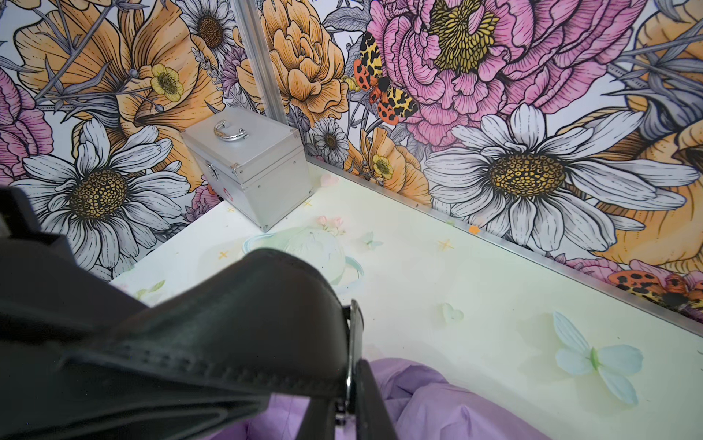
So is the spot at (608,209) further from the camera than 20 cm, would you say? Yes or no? Yes.
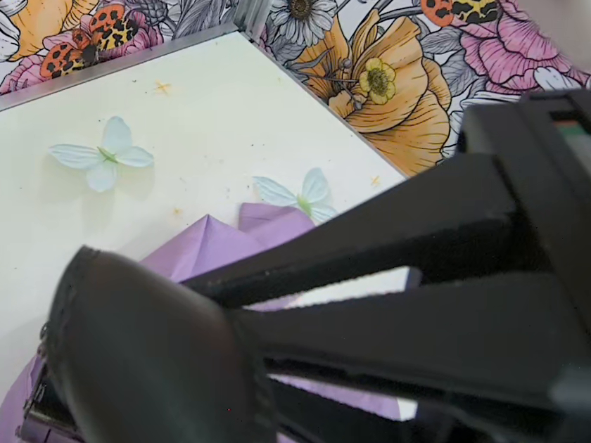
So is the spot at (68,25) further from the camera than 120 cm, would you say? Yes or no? No.
